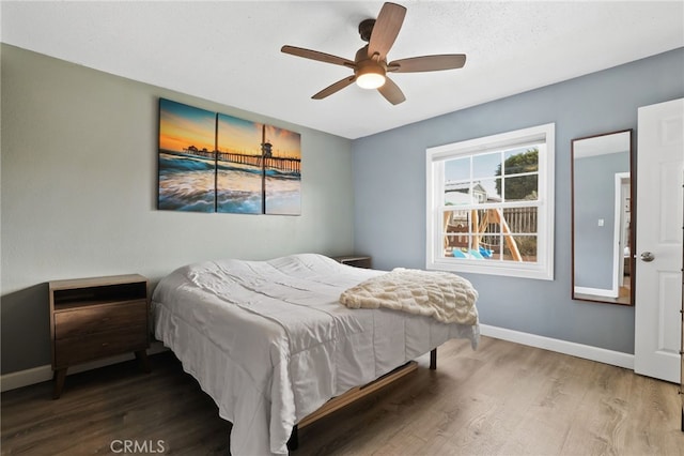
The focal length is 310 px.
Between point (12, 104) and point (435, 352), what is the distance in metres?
3.78

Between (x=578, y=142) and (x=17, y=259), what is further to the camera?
(x=578, y=142)

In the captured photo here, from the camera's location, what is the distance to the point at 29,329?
237 centimetres

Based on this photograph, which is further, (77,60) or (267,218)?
(267,218)

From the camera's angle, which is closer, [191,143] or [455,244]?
[191,143]

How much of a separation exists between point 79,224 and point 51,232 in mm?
181

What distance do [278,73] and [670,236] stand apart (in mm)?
3377

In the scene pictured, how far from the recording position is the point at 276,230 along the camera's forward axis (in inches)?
151

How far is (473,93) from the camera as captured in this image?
10.3 ft

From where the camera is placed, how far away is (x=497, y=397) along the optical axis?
84.0 inches

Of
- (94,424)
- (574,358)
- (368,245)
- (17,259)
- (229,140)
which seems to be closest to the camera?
(94,424)

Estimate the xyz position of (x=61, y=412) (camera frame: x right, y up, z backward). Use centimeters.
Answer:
(-178, -117, -197)

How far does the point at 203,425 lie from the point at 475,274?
116 inches

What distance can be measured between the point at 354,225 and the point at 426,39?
114 inches

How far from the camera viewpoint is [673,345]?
231cm

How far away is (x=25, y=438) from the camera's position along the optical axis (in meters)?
1.72

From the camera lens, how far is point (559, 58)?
2510 millimetres

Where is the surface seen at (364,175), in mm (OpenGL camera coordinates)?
(341, 786, -4605)

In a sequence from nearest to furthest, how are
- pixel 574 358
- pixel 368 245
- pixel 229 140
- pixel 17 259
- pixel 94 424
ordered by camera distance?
1. pixel 94 424
2. pixel 17 259
3. pixel 574 358
4. pixel 229 140
5. pixel 368 245

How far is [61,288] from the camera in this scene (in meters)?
2.19

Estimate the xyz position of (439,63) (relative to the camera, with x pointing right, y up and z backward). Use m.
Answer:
(0.65, 1.09, -2.06)

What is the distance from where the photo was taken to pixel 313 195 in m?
4.23

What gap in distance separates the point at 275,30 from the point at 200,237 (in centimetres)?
206
